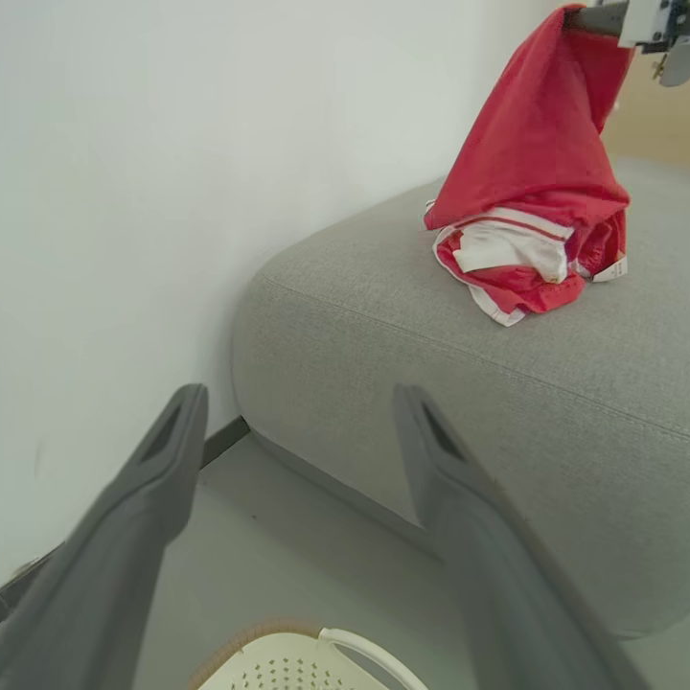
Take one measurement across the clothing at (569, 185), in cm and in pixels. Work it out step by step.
Real size: about 17.1 cm
Opposite edges: (470, 132), (624, 214)
Size in pixels = sqrt((624 - 470)^2 + (214 - 132)^2) = 174 px
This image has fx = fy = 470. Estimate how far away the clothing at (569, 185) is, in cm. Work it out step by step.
Depth = focal length * real size / size in pixels = 470 * 17.1 / 174 = 46.2 cm
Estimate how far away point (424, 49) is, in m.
0.806
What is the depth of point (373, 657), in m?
0.357
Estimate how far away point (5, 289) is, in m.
0.418
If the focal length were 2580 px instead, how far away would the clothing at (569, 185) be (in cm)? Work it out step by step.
Depth = focal length * real size / size in pixels = 2580 * 17.1 / 174 = 253.6 cm
